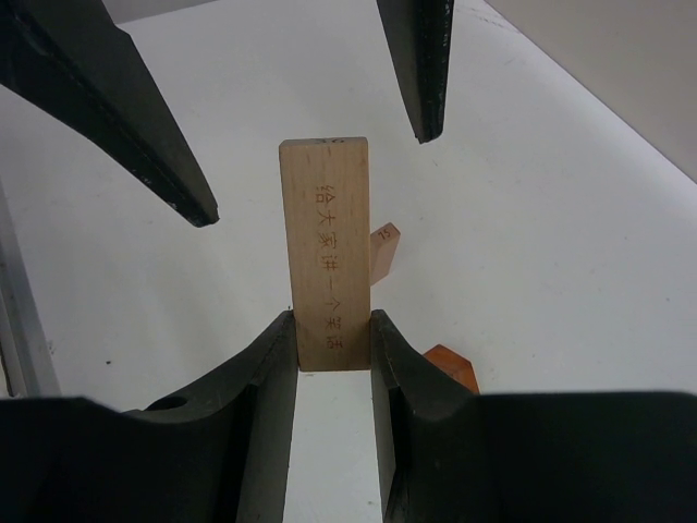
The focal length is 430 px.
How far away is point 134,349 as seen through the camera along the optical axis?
36.6cm

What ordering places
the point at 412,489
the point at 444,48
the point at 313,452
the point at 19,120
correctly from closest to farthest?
the point at 412,489 < the point at 444,48 < the point at 313,452 < the point at 19,120

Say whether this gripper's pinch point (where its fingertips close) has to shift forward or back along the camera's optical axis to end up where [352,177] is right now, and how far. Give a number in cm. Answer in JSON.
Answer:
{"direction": "back", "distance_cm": 2.7}

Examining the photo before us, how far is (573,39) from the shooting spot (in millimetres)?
572

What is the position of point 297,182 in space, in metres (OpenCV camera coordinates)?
(-0.015, -0.023, 0.123)

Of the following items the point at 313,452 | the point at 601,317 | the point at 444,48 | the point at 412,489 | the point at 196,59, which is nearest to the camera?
the point at 412,489

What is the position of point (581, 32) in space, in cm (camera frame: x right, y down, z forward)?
(30.3, -30.5, 55.9)

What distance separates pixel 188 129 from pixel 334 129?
16.8cm

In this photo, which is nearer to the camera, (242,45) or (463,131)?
(463,131)

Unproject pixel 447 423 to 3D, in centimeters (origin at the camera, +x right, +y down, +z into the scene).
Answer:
(0.9, 1.5, 4.1)

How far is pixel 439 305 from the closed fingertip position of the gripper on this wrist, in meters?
0.275

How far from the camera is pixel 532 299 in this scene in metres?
0.419

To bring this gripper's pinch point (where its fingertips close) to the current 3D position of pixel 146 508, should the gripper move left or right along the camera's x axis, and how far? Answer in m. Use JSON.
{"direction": "left", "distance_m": 0.017}

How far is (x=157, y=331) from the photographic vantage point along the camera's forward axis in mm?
375

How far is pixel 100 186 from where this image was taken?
44.5 cm

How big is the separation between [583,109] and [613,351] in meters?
0.333

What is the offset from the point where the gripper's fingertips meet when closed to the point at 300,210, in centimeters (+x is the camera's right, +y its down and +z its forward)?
(-1.0, -3.5, -2.2)

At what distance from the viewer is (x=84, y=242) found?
0.412m

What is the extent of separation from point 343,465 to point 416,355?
0.891ft

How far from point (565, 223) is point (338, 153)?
421 mm

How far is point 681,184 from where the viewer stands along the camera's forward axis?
19.98 inches

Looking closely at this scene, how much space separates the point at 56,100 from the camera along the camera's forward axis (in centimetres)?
8.7

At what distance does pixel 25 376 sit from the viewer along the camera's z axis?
34.9cm

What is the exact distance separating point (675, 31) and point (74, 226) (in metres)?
0.667

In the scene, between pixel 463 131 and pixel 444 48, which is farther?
pixel 463 131
